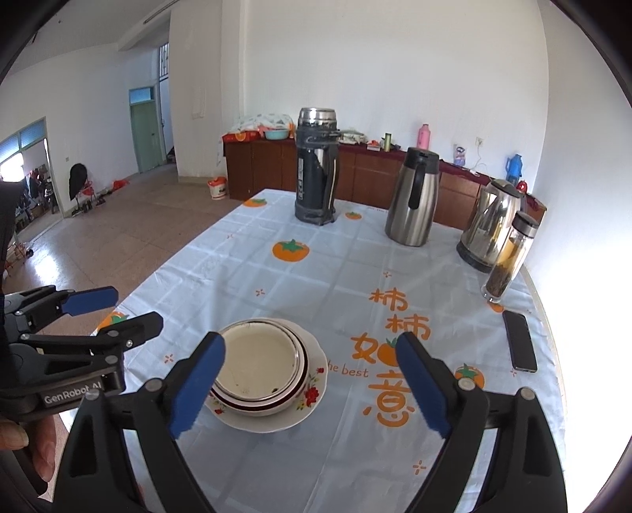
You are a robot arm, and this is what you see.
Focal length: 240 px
closest between the bowl located at <257, 363> and the surface at <241, 165>: The bowl located at <257, 363>.
the surface at <222, 196> depth from viewpoint: 10.0 feet.
d(the bowl located at <257, 363>, the surface at <465, 270>): 1.8 feet.
the surface at <465, 270> depth: 1.8 feet.
